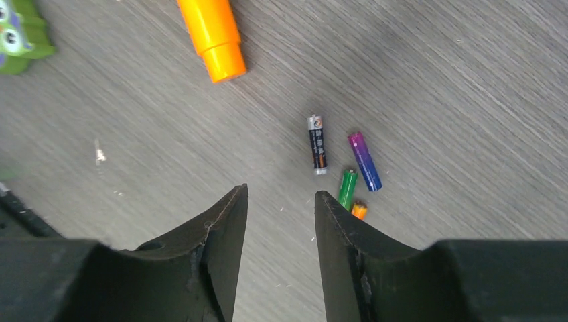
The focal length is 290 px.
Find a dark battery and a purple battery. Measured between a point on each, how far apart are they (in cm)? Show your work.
Dark battery: at (314, 121), depth ≈ 20.3 cm
Purple battery: at (358, 143), depth ≈ 20.1 cm
Offset across the image ≈ 3.4 cm
Depth offset = 20.3 - 20.1 = 0.2 cm
Straight-line distance = sqrt(offset across the image^2 + depth offset^2) = sqrt(3.4^2 + 0.2^2) = 3.4 cm
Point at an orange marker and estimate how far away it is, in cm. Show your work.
Pixel: (207, 13)
Edge pixels: (194, 43), (236, 28)
Apparent size = sqrt((236 - 194)^2 + (43 - 28)^2) = 45 px
Real size ≈ 3.0 cm
Depth = focal length * real size / apparent size = 290 * 3.0 / 45 = 19.3 cm
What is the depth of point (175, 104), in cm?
22.9
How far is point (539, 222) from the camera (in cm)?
19.8
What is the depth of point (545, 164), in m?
0.190
